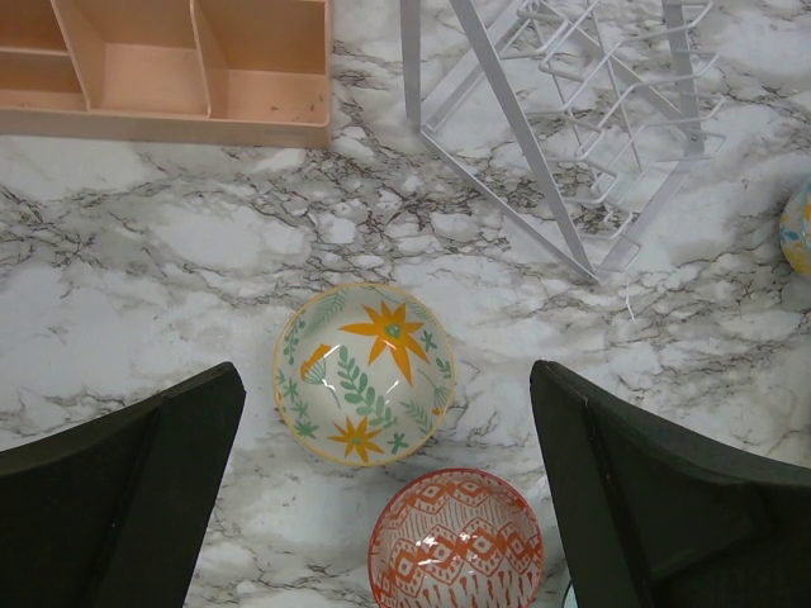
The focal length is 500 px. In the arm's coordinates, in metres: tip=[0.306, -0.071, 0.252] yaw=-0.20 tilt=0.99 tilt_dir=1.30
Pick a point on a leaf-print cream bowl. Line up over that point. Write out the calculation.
Leaf-print cream bowl: pixel (364, 373)
Going straight down, the gripper lands at: (366, 369)
Error right in the image ~ -0.002 m
Error up in the image ~ -0.002 m
Image right, in the arm's axes = (cos(yaw), sin(yaw)) = (cos(-0.20), sin(-0.20)) = (0.980, -0.199)
Image up, in the arm's axes = (-sin(yaw), cos(yaw)) = (0.199, 0.980)
Move = error right * image right + error up * image up = -0.002 * (0.980, -0.199) + (-0.002) * (0.199, 0.980) = (-0.002, -0.002) m
New position = tip + move = (0.306, -0.071) + (-0.002, -0.002) = (0.304, -0.073) m
Distance to move = sqrt((-0.002)**2 + (-0.002)**2) = 0.003 m
Lined up already (within 0.02 m)? 0.003 < 0.02, so yes
